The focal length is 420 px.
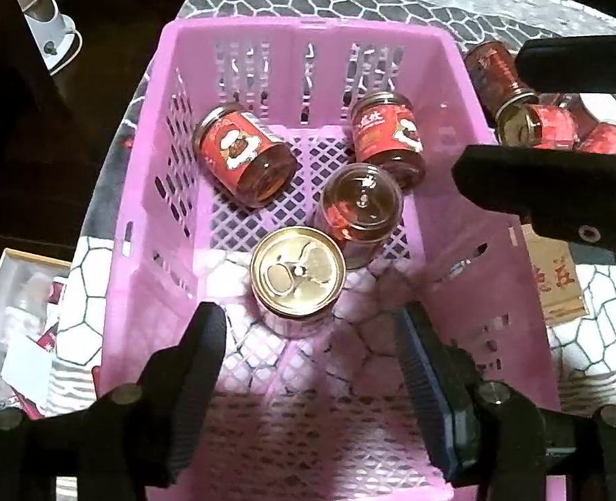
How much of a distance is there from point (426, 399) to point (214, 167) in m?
0.210

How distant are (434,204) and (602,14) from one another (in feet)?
1.759

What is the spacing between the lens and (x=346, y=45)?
0.832ft

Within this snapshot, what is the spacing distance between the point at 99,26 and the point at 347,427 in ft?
3.708

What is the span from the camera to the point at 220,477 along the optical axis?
0.215m

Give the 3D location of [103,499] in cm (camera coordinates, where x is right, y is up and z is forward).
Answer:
(-3.3, -4.1, 5.4)

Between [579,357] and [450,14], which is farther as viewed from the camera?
[450,14]

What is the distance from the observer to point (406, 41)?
252mm

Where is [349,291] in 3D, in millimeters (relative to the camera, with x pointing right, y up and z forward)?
(26, -26, 267)

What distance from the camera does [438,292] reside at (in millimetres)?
254

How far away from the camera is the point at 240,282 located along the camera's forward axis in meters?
0.263

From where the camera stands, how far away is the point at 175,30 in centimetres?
22.7

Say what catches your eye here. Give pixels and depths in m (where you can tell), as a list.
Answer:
- clear red jar (361, 207)
- white tray (21, 329)
- pink slotted basket (306, 37): 0.246 m
- tan carton (555, 282): 0.249 m
- gold-lidded jar (296, 275): 0.208 m

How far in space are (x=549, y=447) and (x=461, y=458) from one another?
19mm

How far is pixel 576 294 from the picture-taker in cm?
24.5

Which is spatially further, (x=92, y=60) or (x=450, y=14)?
(x=92, y=60)

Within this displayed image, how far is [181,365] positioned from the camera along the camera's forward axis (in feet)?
0.303

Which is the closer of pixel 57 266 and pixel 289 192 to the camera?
pixel 289 192
